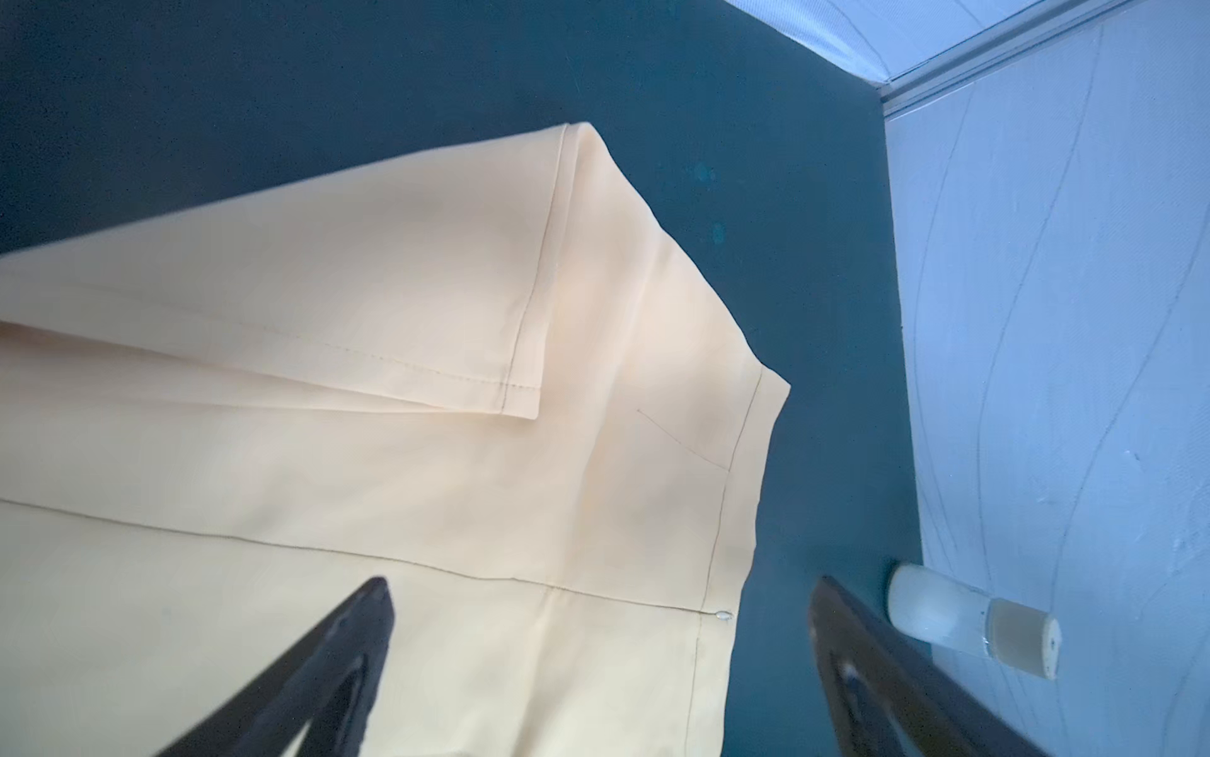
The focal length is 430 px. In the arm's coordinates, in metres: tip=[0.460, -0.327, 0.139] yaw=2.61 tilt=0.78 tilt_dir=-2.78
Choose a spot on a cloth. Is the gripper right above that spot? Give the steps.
Cloth: pixel (413, 369)
Where the gripper would land: (452, 510)
Gap right in the image ≈ -0.019 m
Gap up in the image ≈ 0.062 m
Image right, in the arm's axes = (cos(yaw), sin(yaw)) = (cos(2.61), sin(2.61)) = (-0.862, 0.507)
Image up, in the arm's axes = (-sin(yaw), cos(yaw)) = (-0.507, -0.862)
Move = gap right × image right + gap up × image up = -0.019 × (-0.862, 0.507) + 0.062 × (-0.507, -0.862) = (-0.015, -0.063) m
Goal = tip + move = (0.460, -0.327) + (-0.015, -0.063) = (0.445, -0.390) m
Length of the move = √((-0.015)² + (-0.063)²) = 0.065 m
Lined up (within 0.02 m)? 0.065 ≥ 0.02, so no
